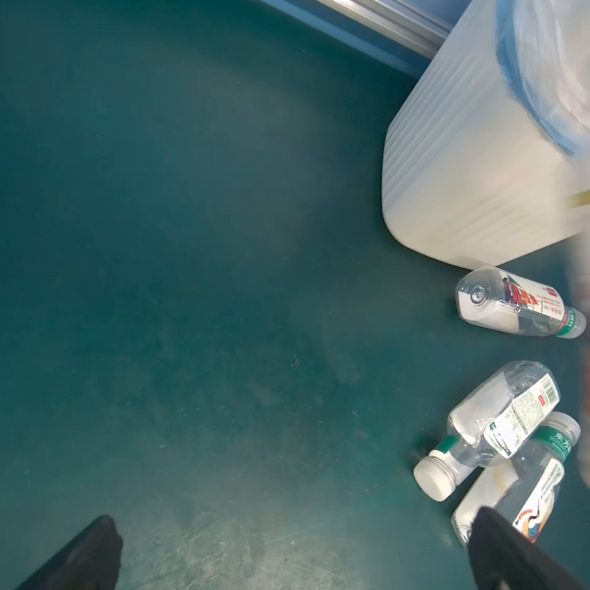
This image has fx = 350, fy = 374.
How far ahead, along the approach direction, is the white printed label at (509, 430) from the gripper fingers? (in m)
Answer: 0.235
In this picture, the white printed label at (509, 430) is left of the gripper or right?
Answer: right
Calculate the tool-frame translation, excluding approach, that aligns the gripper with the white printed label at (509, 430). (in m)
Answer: 0.247 to the right, 0.191 down
